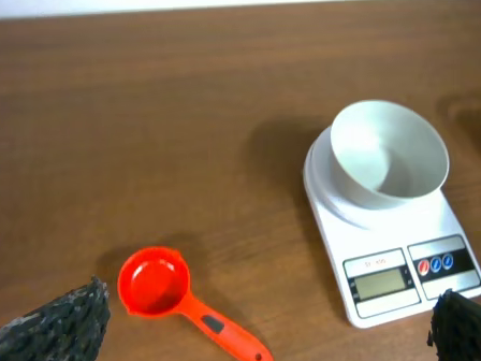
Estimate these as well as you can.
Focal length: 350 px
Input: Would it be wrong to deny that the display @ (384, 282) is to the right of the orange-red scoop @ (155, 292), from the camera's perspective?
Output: Yes
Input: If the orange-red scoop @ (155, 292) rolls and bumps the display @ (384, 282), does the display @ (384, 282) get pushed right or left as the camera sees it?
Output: Right
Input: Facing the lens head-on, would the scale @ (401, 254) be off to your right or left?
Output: Left
